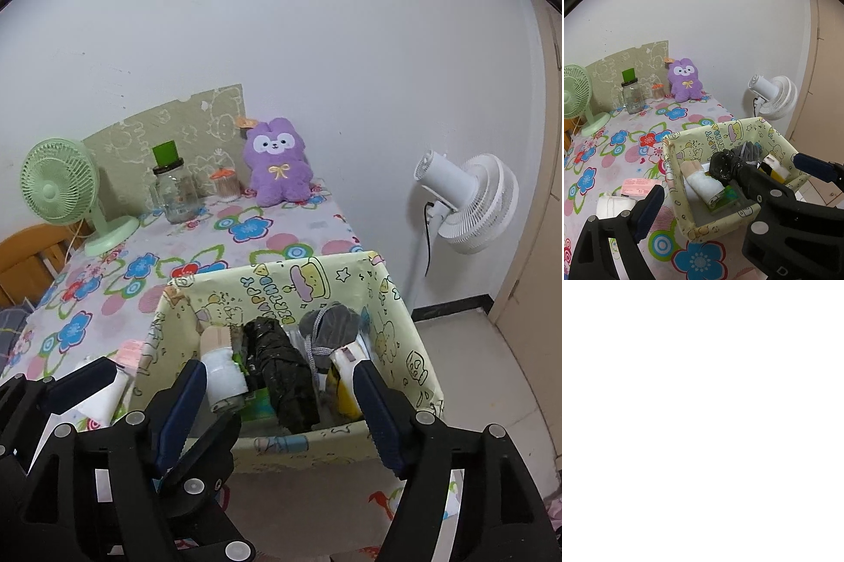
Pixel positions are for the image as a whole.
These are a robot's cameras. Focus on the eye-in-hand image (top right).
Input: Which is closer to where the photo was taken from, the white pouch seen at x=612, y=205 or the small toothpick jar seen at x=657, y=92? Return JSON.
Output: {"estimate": "white pouch"}
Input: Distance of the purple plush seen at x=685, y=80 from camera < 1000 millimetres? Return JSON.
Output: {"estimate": true}
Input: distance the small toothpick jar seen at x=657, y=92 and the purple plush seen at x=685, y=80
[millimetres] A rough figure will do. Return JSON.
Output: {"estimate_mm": 138}
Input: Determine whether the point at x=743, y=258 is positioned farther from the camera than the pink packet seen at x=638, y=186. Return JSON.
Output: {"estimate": false}
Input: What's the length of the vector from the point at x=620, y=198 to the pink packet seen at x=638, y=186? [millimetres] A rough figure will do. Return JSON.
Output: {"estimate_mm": 48}
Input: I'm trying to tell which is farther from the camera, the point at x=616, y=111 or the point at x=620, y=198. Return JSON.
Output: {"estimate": "point at x=616, y=111"}
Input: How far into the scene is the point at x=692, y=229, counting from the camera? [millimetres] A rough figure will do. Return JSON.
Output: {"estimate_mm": 102}
